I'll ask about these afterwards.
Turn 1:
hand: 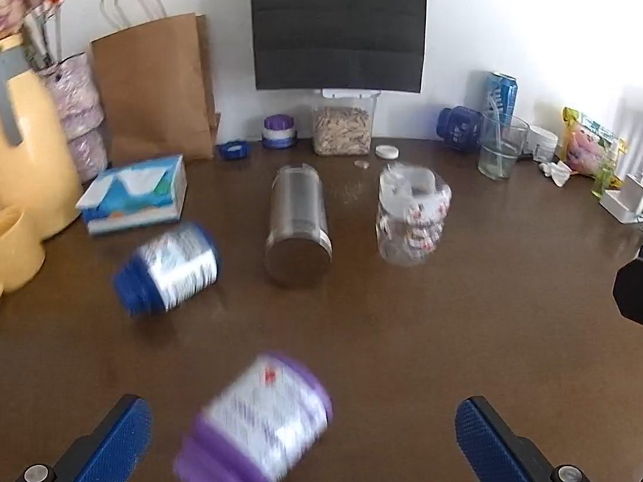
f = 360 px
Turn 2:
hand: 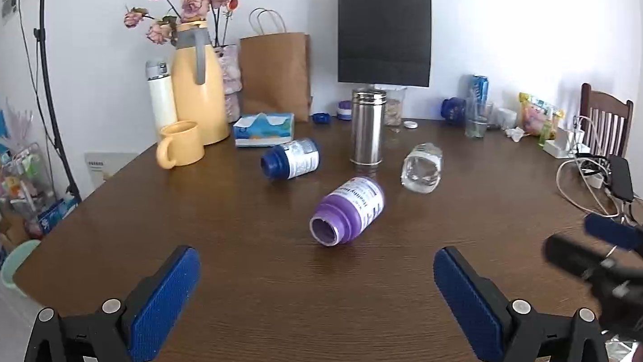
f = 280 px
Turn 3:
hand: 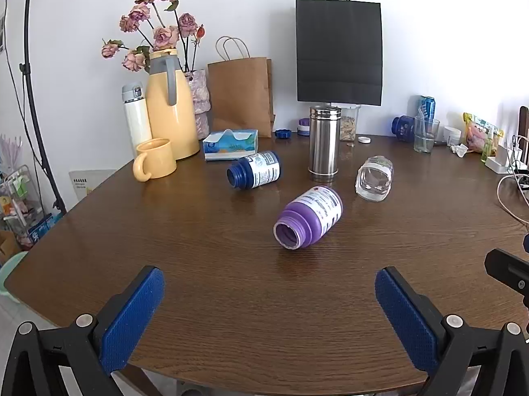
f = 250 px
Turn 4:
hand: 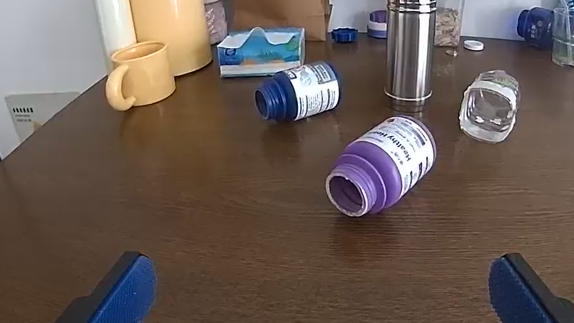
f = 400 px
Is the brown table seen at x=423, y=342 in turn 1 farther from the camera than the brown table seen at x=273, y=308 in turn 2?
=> Yes.
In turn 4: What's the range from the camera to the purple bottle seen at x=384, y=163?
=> 311 millimetres.
